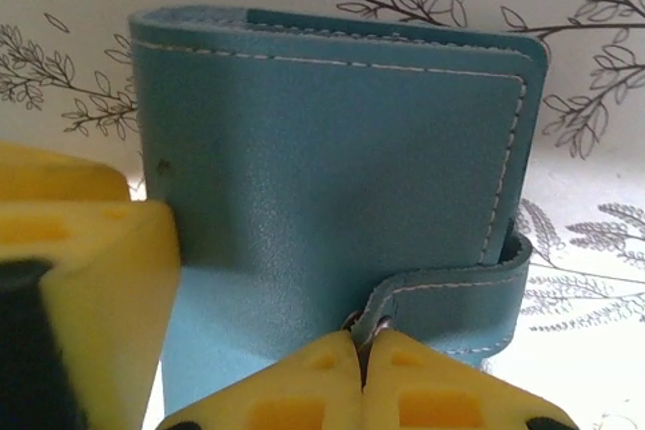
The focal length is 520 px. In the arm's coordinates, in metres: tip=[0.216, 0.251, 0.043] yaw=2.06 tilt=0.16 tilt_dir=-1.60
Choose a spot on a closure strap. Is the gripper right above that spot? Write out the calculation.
Closure strap: at (458, 302)
Spot straight below the gripper: (365, 338)
Gap right in the image: about 0.018 m
Gap up in the image: about 0.006 m
Image right, in the arm's axes = (cos(yaw), sin(yaw)) = (cos(2.06), sin(2.06)) = (-0.470, 0.883)
Image up, in the arm's axes = (-sin(yaw), cos(yaw)) = (-0.883, -0.470)
Move = gap right * image right + gap up * image up = 0.018 * (-0.470, 0.883) + 0.006 * (-0.883, -0.470) = (-0.014, 0.013) m
New position = tip + move = (0.216, 0.251) + (-0.014, 0.013) = (0.202, 0.264) m
Length of the move = sqrt((-0.014)^2 + 0.013^2) = 0.019 m
Lined up (within 0.02 m)? 0.019 < 0.02, so yes
